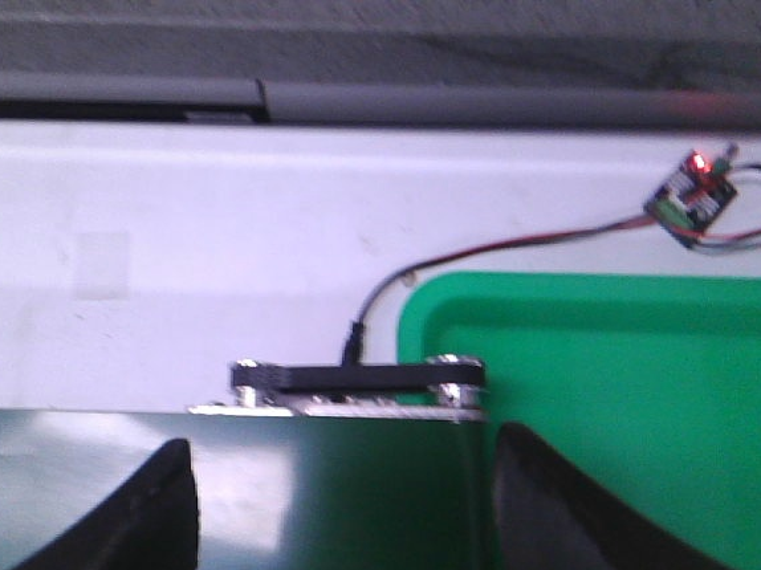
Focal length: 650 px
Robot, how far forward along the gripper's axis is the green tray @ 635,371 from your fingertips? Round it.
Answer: roughly 8 inches
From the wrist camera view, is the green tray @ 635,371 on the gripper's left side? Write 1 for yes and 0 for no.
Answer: 0
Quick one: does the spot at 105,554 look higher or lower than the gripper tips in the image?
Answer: lower
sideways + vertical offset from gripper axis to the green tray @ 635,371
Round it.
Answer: 6 inches right, then 3 inches down
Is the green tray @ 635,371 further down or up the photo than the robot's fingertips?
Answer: up
